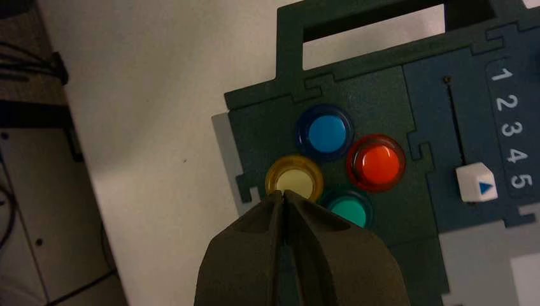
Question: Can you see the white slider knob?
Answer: Yep.

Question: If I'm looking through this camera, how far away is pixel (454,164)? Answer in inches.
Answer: ~5.9 in.

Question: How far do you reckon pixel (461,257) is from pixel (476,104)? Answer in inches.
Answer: ~3.4 in.

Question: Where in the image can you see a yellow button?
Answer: (293,178)

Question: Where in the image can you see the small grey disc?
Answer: I don't see any small grey disc in this image.

